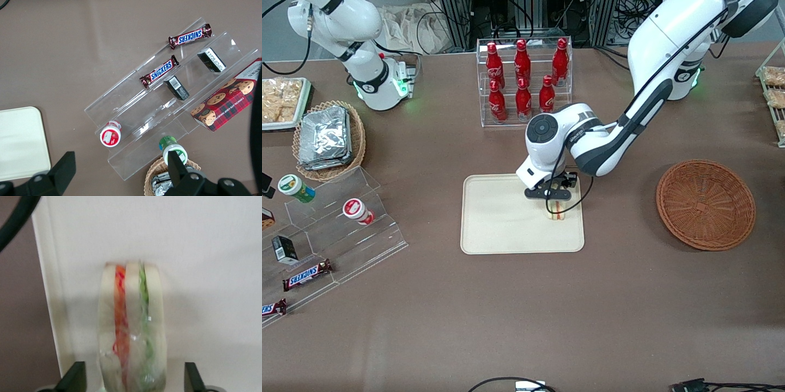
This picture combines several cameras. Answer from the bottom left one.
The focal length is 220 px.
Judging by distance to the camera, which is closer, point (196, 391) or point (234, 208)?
point (196, 391)

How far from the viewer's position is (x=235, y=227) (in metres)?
0.180

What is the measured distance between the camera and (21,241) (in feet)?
0.732

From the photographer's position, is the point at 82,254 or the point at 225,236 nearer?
the point at 225,236

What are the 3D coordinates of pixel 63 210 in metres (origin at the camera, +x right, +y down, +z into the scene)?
(-0.060, -0.076, 0.207)

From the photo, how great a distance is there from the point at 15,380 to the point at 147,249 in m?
0.202

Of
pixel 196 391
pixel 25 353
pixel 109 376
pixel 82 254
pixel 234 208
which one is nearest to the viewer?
pixel 196 391

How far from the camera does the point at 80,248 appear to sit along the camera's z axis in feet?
0.688

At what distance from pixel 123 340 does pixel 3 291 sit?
0.149 metres

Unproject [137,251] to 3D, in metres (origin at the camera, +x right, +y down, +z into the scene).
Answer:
(0.006, -0.038, 0.200)

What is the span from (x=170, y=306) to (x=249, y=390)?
0.369 feet

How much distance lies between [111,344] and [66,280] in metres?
0.089

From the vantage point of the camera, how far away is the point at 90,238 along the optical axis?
0.677 feet

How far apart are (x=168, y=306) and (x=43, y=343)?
13.6 centimetres

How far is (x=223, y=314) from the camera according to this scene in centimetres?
19.4

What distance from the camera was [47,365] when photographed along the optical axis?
241mm

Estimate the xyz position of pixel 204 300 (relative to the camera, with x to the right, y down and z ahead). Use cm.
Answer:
(6.7, 0.5, 19.5)

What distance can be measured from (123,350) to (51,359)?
116 mm

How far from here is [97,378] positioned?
227mm

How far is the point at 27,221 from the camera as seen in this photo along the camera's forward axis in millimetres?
218

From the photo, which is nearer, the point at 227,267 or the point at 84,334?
the point at 227,267

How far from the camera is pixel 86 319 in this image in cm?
22.0

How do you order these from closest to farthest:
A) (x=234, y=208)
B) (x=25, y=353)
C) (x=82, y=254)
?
(x=234, y=208)
(x=82, y=254)
(x=25, y=353)
